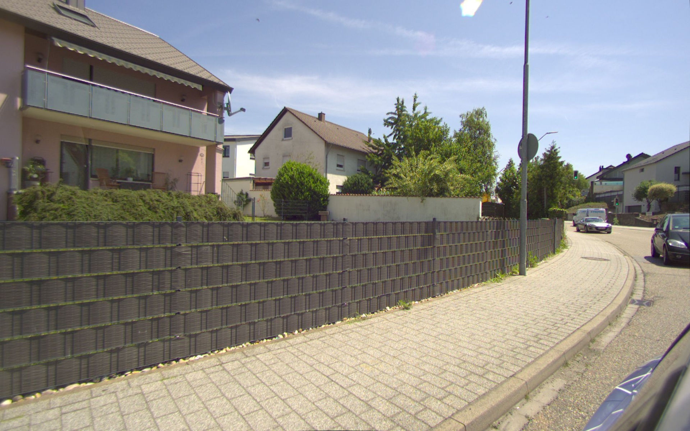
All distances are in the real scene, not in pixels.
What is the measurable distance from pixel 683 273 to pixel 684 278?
964 millimetres

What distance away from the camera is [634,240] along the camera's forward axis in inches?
815

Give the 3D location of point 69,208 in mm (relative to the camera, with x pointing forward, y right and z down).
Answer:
(10867, -8261, -86)

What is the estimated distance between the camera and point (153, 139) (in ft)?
52.7

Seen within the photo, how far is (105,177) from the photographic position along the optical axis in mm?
13899

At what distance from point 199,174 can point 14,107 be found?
288 inches

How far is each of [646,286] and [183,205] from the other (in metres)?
13.6

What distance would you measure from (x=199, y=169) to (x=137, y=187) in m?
3.38

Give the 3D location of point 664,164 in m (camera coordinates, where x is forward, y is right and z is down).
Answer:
(44.86, 40.78, -5.68)

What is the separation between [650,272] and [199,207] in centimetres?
1454

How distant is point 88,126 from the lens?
1394 cm

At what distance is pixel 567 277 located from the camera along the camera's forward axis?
25.5 feet

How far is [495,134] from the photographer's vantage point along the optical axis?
34.5 meters

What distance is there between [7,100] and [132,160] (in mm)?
4847

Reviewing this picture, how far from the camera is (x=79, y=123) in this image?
13.5 meters

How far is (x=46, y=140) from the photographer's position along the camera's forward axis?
1307 centimetres

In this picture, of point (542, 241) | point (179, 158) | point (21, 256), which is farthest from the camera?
point (179, 158)

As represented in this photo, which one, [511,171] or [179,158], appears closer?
[179,158]

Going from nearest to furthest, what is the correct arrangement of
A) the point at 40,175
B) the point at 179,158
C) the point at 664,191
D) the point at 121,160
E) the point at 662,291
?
1. the point at 662,291
2. the point at 40,175
3. the point at 121,160
4. the point at 179,158
5. the point at 664,191

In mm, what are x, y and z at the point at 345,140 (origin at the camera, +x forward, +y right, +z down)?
(34630, 497, -6646)

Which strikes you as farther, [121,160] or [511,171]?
[511,171]

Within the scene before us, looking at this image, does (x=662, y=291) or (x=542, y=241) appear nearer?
(x=662, y=291)

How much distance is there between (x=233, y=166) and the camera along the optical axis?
42920 millimetres
